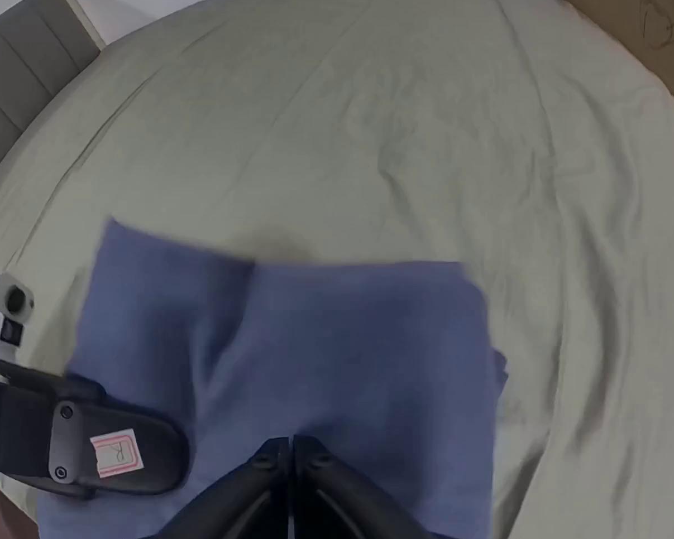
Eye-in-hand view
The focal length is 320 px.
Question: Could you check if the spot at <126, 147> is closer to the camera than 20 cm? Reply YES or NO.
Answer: NO

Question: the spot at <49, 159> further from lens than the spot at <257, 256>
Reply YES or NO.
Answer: YES

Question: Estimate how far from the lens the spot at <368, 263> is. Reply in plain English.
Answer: The camera sees the spot at <368, 263> at a depth of 17.1 cm.

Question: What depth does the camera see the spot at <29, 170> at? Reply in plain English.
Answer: As far as I can tell, the spot at <29, 170> is 33.1 cm from the camera.

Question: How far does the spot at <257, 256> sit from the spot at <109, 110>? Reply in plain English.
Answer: The straight-line distance between the spot at <109, 110> and the spot at <257, 256> is 39.7 cm.

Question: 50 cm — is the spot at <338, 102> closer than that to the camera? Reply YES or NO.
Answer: YES

